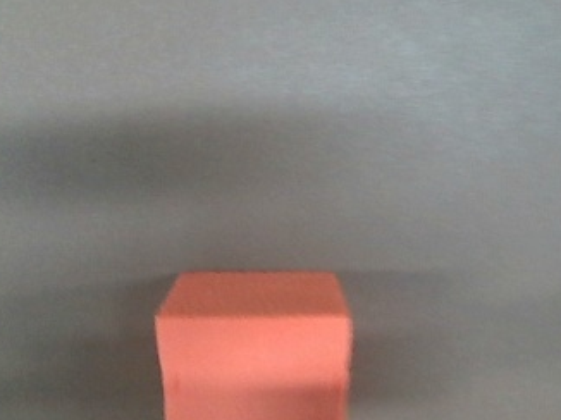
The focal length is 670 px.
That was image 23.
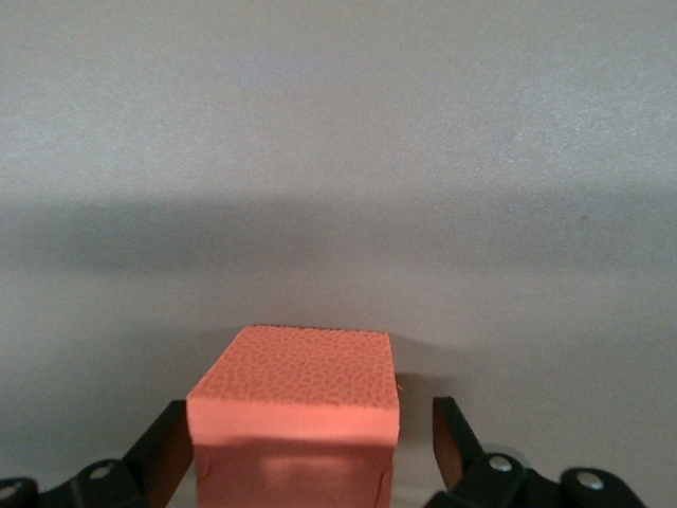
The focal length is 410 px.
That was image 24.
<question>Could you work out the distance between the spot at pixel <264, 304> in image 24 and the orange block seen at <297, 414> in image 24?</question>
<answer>Approximately 6.0cm</answer>
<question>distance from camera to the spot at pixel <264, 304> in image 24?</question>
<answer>Approximately 16.6cm</answer>
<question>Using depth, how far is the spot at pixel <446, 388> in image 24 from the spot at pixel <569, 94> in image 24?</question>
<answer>Approximately 11.9cm</answer>
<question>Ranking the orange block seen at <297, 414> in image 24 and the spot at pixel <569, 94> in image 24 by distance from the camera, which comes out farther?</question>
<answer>The spot at pixel <569, 94> in image 24</answer>
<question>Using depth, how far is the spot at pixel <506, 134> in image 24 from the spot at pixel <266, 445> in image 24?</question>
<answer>Approximately 13.0cm</answer>
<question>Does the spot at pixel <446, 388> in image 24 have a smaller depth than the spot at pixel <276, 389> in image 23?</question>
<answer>Yes</answer>
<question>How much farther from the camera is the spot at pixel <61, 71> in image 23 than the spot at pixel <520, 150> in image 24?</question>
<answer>10.4cm</answer>
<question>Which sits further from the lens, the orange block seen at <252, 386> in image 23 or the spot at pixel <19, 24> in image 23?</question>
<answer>The spot at pixel <19, 24> in image 23</answer>
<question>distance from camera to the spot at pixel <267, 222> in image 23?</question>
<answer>Approximately 25.7cm</answer>
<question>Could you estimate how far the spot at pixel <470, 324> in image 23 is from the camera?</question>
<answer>Approximately 26.1cm</answer>
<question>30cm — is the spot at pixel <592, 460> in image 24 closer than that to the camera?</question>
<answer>Yes</answer>
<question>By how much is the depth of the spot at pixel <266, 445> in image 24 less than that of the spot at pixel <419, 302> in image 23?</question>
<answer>14.3cm</answer>
